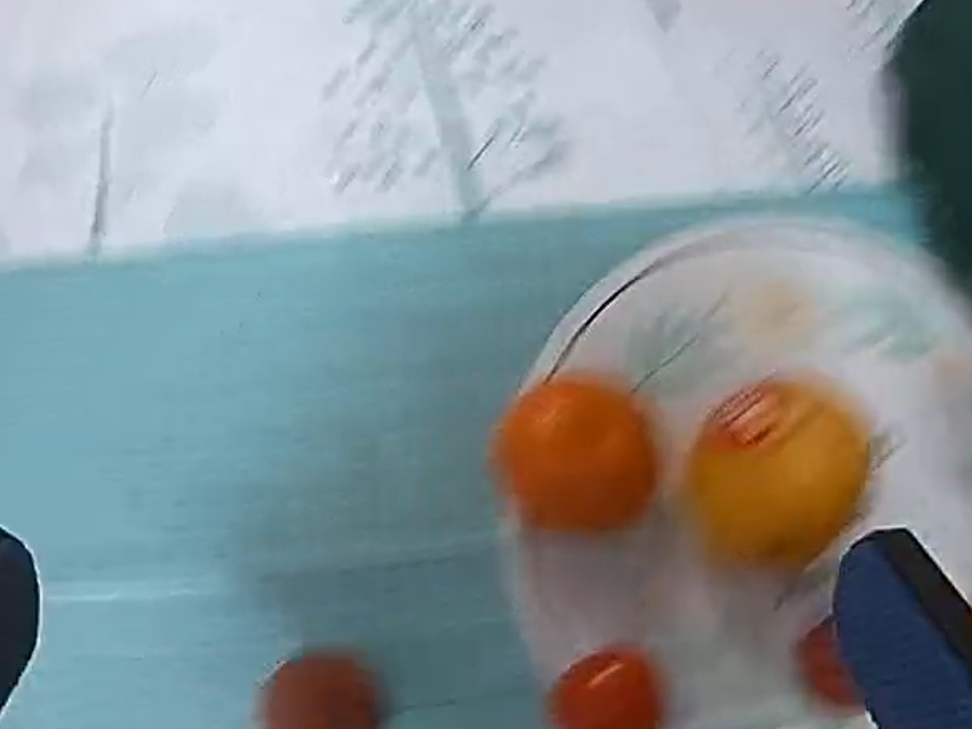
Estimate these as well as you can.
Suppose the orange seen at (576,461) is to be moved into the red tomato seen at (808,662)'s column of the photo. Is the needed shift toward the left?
no
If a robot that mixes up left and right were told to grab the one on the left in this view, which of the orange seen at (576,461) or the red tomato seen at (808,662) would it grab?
the red tomato
